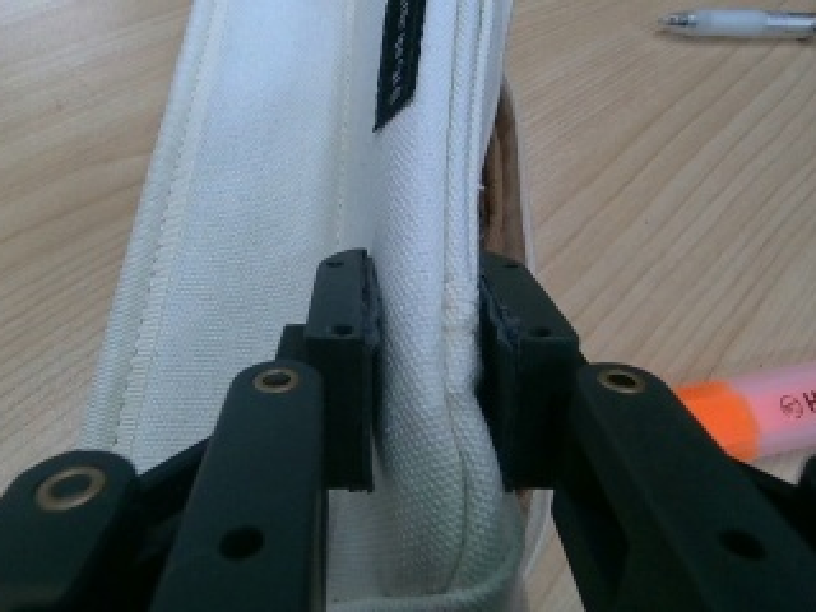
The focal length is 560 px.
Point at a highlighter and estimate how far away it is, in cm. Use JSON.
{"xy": [773, 411], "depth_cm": 16.5}
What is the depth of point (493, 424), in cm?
8.8
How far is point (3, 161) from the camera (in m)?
0.166
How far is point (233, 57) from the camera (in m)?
0.189
